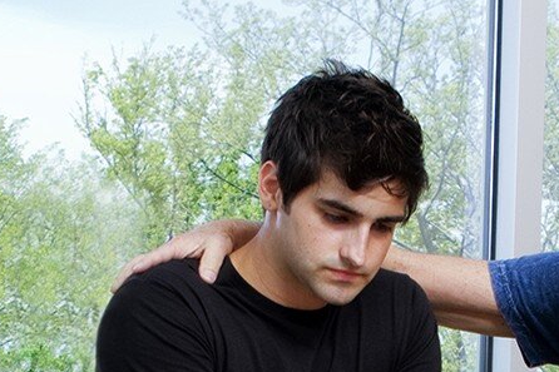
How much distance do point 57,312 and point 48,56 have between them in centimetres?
63

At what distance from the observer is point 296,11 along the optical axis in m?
3.94

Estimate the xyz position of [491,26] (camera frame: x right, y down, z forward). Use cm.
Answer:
(61, -45, 423)

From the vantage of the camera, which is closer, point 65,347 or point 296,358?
point 296,358

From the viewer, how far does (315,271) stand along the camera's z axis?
99.2 inches

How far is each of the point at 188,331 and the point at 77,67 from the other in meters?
1.35

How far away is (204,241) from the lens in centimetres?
266

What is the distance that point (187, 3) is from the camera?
383 cm

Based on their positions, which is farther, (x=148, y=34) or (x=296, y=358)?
(x=148, y=34)

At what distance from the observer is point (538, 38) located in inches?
164

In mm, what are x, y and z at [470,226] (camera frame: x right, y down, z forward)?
(542, 113, 4176)

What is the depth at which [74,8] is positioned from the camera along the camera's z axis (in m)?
3.72

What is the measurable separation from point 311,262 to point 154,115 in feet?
4.35

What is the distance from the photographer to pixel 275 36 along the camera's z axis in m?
3.91

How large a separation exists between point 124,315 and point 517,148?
1892 mm

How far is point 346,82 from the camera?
2.65 metres

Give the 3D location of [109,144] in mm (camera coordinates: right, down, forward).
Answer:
(-421, -102, 3693)

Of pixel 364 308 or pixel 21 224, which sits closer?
pixel 364 308

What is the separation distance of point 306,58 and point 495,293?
1213 millimetres

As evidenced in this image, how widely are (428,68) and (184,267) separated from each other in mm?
1679

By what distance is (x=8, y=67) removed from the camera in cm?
361
